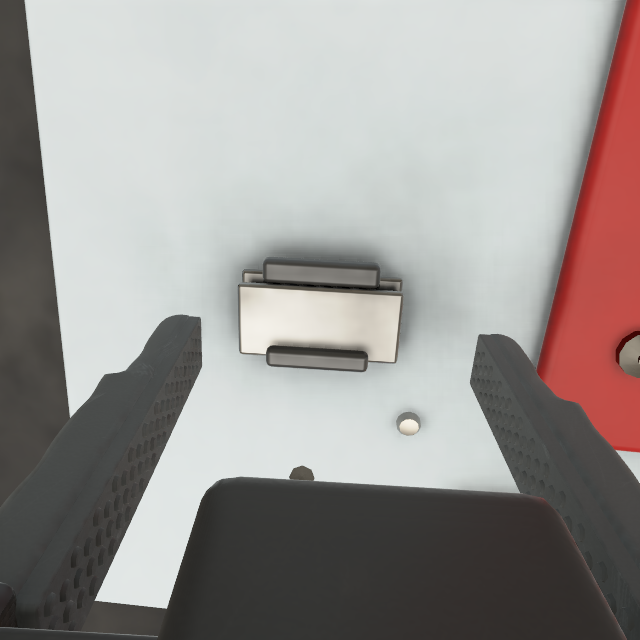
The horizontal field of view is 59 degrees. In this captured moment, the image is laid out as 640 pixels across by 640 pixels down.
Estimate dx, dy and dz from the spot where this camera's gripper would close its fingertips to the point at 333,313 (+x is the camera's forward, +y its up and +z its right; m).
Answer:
(0.015, 0.011, -0.001)

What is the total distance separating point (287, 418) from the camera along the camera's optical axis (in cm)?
21.2

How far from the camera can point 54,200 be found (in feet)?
0.612

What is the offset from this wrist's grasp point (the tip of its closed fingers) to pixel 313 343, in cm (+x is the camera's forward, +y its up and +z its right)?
(2.0, 0.1, -0.8)

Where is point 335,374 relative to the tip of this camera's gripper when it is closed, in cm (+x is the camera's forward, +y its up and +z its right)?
(3.6, -1.1, 0.0)

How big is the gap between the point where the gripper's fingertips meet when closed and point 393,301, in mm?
27

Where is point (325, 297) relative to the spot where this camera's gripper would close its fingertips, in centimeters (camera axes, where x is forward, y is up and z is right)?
(1.3, 1.6, -0.4)

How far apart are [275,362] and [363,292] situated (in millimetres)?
37

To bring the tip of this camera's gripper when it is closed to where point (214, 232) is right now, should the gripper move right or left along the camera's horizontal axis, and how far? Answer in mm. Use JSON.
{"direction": "left", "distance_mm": 40}

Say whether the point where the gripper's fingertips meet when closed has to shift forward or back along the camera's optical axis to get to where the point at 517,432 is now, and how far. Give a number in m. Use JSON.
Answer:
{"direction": "back", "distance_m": 0.039}

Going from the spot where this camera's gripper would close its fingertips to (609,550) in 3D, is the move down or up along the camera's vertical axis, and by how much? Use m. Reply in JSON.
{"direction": "down", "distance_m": 0.027}

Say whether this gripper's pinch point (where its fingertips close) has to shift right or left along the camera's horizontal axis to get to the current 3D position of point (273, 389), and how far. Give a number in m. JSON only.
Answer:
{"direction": "left", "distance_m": 0.022}

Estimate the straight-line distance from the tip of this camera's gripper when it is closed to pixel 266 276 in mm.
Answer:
35

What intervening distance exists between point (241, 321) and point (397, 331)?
5.2cm

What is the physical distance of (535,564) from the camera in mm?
42

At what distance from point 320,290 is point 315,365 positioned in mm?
25

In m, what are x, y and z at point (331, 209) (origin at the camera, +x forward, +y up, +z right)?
(0.182, 0.036, 0.004)

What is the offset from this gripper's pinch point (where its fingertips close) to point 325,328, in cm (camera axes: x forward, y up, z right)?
(1.8, 0.6, -0.4)

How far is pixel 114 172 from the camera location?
0.182 meters

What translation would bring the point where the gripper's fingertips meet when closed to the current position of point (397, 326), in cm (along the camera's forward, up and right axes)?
(1.6, 0.7, 2.0)
